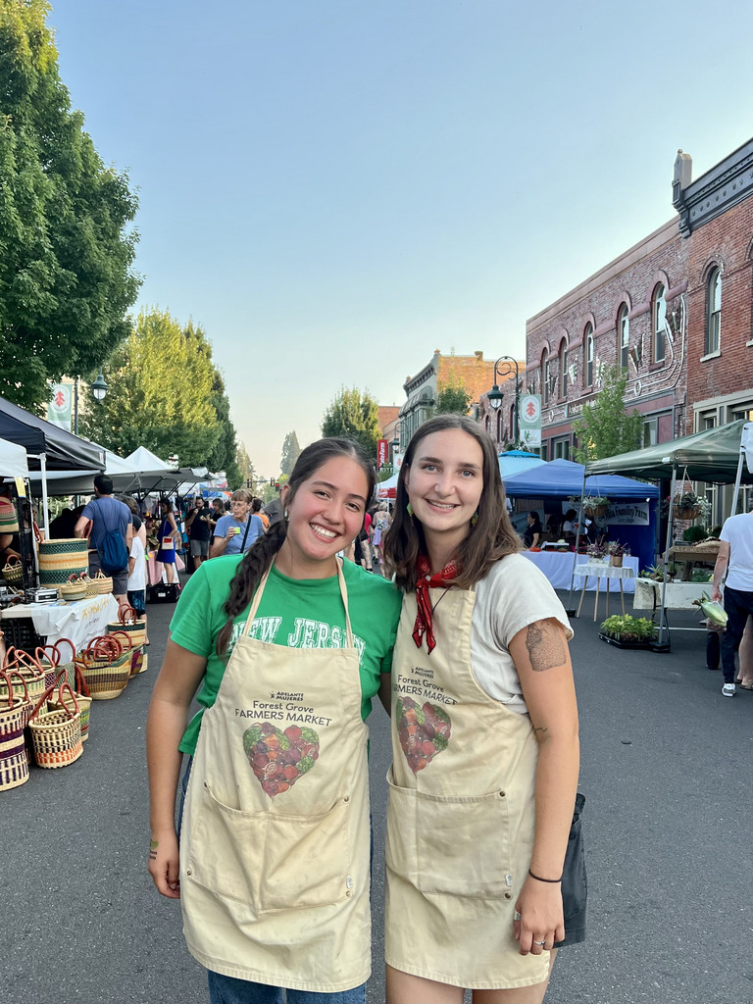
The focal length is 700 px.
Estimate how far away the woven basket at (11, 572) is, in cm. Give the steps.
Endpoints: (11, 555), (11, 585)
Actual size ≈ 30.6 cm
Size in pixels = 585 − 555 = 30 px
Depth = focal length × actual size ÷ size in pixels = 700 × 30.6 ÷ 30 = 714.0 cm
